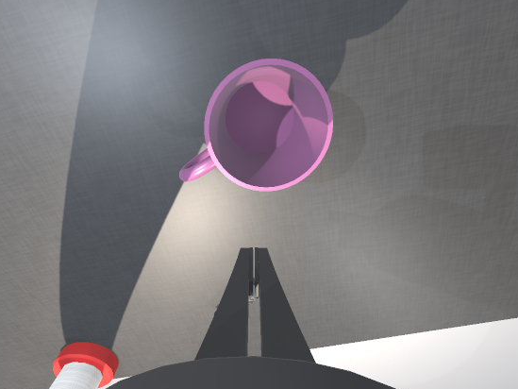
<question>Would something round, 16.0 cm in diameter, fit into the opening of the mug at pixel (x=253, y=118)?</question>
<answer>No.</answer>
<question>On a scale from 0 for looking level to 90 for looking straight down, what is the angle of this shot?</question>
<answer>65 degrees.</answer>
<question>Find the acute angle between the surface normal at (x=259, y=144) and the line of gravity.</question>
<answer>0 degrees.</answer>
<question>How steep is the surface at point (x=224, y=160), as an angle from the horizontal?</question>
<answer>87 degrees.</answer>
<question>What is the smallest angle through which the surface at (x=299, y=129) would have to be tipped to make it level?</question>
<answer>85 degrees.</answer>
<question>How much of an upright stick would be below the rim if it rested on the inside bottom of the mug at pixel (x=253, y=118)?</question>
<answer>7.8 cm.</answer>
